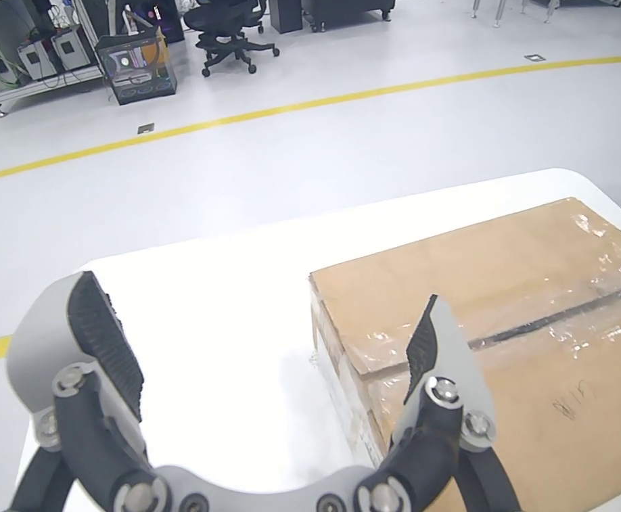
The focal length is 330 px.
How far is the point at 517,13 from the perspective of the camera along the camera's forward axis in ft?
10.98

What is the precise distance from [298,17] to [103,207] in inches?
109.34

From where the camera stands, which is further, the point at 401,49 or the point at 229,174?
the point at 401,49

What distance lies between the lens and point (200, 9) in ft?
8.34

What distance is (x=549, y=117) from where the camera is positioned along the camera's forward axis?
206.5 centimetres

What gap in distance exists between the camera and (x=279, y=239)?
22.91 inches

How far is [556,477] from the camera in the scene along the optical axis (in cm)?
20.8

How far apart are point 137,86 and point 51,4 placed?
1.40m

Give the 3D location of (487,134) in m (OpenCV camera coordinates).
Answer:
(0.977, -0.670, 1.945)

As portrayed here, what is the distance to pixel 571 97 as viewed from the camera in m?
2.23

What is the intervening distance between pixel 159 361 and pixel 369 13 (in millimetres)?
4119

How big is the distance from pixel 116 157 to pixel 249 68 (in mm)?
1348

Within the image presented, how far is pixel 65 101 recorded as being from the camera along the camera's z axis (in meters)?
2.57

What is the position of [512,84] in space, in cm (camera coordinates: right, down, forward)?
(135.6, -115.5, 236.0)

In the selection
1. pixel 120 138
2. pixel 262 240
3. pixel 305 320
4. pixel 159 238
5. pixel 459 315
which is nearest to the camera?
pixel 459 315

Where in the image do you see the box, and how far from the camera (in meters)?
[530,356], 0.261 meters

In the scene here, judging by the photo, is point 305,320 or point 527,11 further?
point 527,11

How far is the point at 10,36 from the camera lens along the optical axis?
2330 millimetres
